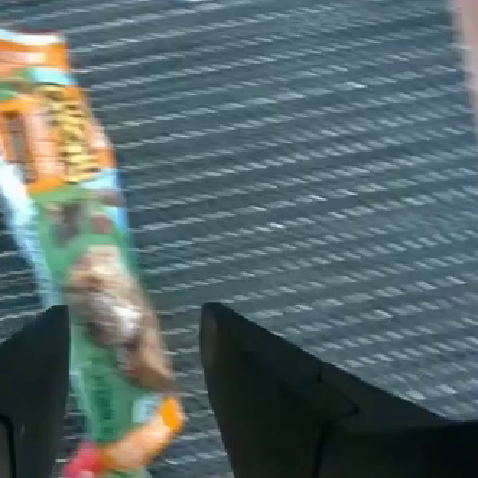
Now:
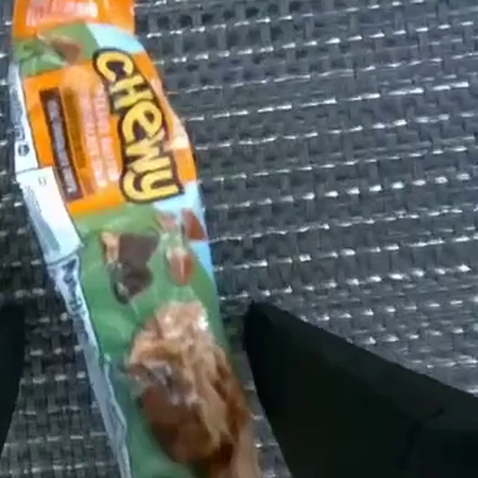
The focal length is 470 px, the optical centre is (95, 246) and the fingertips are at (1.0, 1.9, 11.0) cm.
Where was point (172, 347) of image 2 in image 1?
[97, 275]
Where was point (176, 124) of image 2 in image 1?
[99, 131]
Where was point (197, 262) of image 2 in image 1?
[113, 219]
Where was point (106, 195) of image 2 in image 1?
[49, 179]
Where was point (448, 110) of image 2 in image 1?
[291, 113]
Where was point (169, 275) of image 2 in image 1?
[93, 228]
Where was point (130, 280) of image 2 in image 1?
[67, 232]
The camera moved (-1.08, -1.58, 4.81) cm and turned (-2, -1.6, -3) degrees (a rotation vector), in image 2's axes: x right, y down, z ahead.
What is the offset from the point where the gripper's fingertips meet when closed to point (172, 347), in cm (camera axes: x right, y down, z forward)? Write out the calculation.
Same point in image 1: (97, 275)
Lens distortion: small
Without the rotation = (97, 275) rotated by (2, 1.6, 3) degrees = (109, 259)
Shift in y = 259 - 347 = -88 px
Pixels from centre = 259 - 246 = 13 px
Depth = (focal length · move down - pixels from centre · move ahead) / shift = (470 · (-1.58) - 13 · 4.81) / (-88) = (-742.6 - 62.53) / (-88) = -805.13 / (-88) = 9.1 cm
Right of the camera = (x - centre x) · depth / focal length = (172 - 95) · 9.1 / 470 = 1.5 cm
Down from the camera = (y - centre y) · depth / focal length = (347 - 246) · 9.1 / 470 = 2.0 cm
Offset = (right, down, depth) - fingertips = (1.5, 2.0, 9.1) - (1.0, 1.9, 11.0) = (0.5, 0.1, -1.9) cm
Between the fingers? yes
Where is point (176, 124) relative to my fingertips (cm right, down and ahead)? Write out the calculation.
Same point in image 1: (99, 131)
Lens distortion: small
Without the rotation = (99, 131) rotated by (2, 1.6, 3) degrees = (119, 114)
Shift in x = 119 - 176 = -57 px
Pixels from centre = 119 - 95 = 24 px
Depth = (focal length · move right - pixels from centre · move ahead) / shift = (470 · (-1.08) - 24 · 4.81) / (-57) = (-507.6 - 115.44) / (-57) = -623.04 / (-57) = 10.9 cm
Right of the camera = (x - centre x) · depth / focal length = (176 - 95) · 10.9 / 470 = 1.9 cm
Down from the camera = (y - centre y) · depth / focal length = (124 - 246) · 10.9 / 470 = -2.8 cm
Offset = (right, down, depth) - fingertips = (1.9, -2.8, 10.9) - (1.0, 1.9, 11.0) = (0.9, -4.7, -0.1) cm
Between the fingers? no
